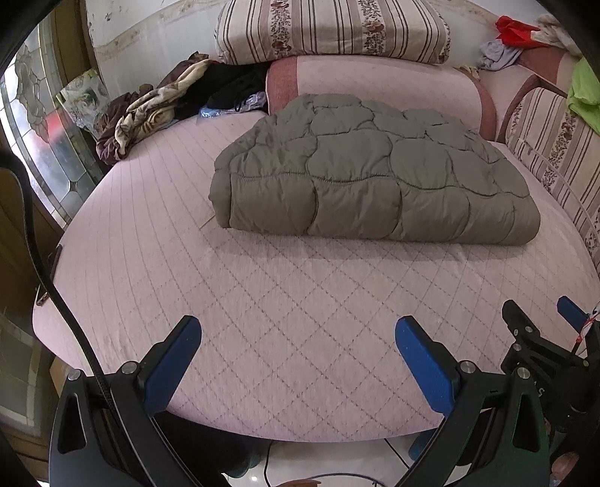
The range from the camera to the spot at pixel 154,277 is 10.5 in.
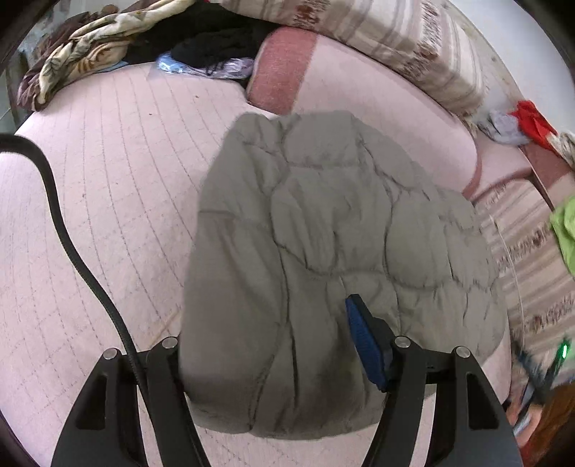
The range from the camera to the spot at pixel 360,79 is 15.1 in.
